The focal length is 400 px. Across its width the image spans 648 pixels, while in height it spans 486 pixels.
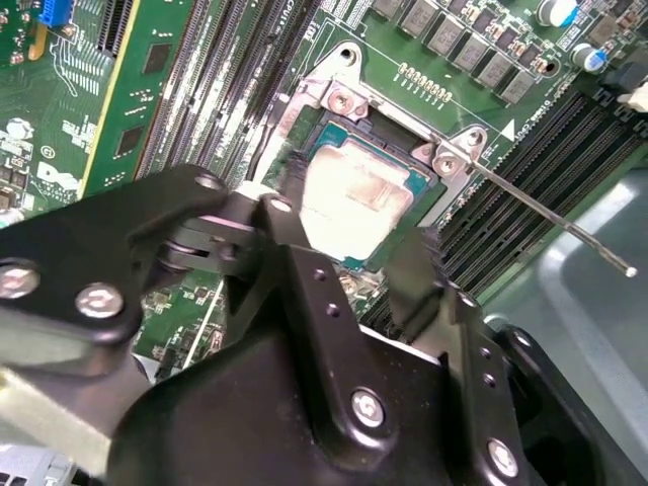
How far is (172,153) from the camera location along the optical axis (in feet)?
0.496

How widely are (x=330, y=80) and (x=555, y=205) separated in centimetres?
10.4

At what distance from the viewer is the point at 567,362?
15.0 cm

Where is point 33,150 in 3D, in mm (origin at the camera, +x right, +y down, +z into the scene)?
(-112, -35, 154)

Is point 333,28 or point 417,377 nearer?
point 417,377

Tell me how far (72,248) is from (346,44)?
0.105 metres

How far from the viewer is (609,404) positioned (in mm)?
132

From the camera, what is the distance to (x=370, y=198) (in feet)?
0.513

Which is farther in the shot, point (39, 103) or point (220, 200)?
point (39, 103)

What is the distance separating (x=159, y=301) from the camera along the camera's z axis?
7.88 inches

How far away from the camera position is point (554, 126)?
142 mm

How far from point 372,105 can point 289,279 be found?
8.2 cm

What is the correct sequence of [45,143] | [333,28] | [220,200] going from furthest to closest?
[45,143]
[333,28]
[220,200]

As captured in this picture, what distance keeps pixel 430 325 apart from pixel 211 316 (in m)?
0.130

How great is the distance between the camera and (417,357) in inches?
3.50

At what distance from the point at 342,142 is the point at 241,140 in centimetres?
3.8

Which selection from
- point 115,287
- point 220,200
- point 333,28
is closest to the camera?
point 115,287

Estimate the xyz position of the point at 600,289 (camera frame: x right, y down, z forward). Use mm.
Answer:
(108, 19, 154)

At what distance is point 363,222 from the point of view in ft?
0.533

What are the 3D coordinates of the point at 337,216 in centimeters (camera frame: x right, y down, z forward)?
(0.6, -1.0, 16.1)

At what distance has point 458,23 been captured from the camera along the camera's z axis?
0.123 meters

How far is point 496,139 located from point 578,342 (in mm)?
83

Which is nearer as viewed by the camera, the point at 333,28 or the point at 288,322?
the point at 288,322
